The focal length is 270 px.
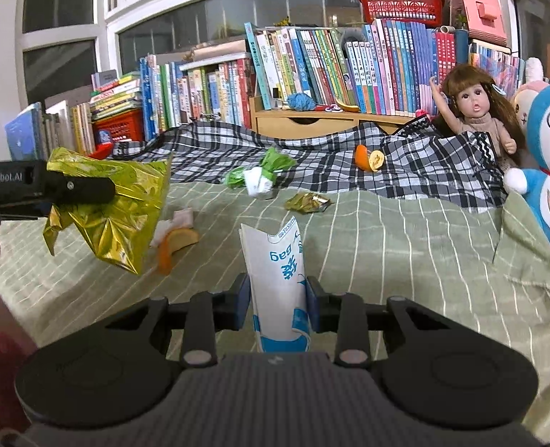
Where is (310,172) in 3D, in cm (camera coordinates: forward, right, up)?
(44.6, 6.0, 8.7)

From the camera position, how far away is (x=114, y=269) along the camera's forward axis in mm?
273

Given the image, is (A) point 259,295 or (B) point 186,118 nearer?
(A) point 259,295

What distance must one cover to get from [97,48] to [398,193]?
1.255 metres

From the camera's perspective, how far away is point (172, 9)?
0.690m

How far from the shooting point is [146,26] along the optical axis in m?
0.787

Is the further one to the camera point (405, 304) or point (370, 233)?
point (370, 233)

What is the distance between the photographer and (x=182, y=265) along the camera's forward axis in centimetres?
27.3

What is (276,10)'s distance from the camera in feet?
2.259

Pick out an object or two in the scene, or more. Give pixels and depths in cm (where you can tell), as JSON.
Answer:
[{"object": "doll", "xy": [473, 109], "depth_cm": 34.7}, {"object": "wooden drawer box", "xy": [315, 122], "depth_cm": 57.9}, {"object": "orange peel", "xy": [363, 159], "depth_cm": 44.5}, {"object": "small gold wrapper", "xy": [308, 202], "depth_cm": 33.8}, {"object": "blue plush toy", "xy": [548, 159]}]

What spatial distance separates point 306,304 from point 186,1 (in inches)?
40.01

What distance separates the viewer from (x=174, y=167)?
54.7 cm

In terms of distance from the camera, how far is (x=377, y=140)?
0.543 metres

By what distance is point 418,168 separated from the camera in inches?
17.90

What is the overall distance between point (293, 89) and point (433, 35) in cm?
38.1

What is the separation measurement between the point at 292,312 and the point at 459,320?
16.6 centimetres

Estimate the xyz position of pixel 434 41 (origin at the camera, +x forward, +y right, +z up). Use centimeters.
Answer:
(41.4, 35.7, 40.3)

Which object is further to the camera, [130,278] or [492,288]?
[130,278]
